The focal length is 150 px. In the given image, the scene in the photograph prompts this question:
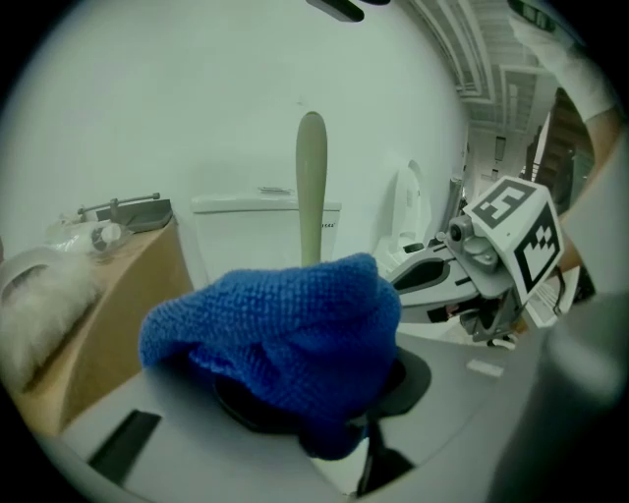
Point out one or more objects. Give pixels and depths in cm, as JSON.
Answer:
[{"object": "white tank", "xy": [247, 231], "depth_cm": 30.2}]

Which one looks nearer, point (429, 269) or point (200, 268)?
point (429, 269)

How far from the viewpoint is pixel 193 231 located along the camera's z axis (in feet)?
1.332

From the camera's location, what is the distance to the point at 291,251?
384 mm

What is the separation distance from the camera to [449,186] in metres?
1.510

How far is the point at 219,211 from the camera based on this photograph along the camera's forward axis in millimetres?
256

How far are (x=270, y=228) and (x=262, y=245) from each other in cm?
4.4

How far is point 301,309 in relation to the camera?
0.073 meters

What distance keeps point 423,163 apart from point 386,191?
1.884 feet

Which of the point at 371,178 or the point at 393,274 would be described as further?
the point at 371,178

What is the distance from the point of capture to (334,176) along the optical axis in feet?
1.977

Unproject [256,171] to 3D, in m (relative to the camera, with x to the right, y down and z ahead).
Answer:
(-0.204, -0.268, 0.441)

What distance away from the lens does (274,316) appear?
72 mm

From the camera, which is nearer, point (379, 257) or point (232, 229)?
point (232, 229)

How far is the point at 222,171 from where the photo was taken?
1.276 ft

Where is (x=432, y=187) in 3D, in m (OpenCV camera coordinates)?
(1.160, -0.641, 1.192)

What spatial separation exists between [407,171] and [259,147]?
2.797 ft

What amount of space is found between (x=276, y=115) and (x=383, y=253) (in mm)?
876
